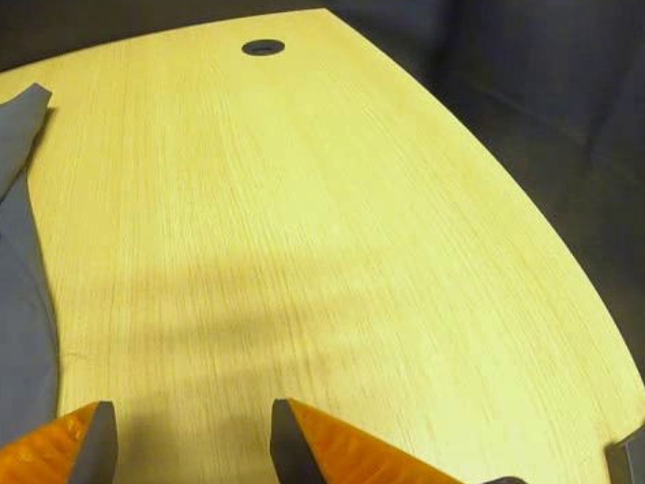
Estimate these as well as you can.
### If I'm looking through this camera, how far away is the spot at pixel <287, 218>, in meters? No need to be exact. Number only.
0.31

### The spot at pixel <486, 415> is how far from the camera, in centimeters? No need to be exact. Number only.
22

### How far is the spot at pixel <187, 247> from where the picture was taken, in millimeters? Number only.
285

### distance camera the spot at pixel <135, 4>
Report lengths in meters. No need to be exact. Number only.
0.49

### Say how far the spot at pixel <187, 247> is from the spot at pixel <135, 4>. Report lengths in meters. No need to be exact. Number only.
0.46

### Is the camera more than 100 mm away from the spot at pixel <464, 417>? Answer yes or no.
yes

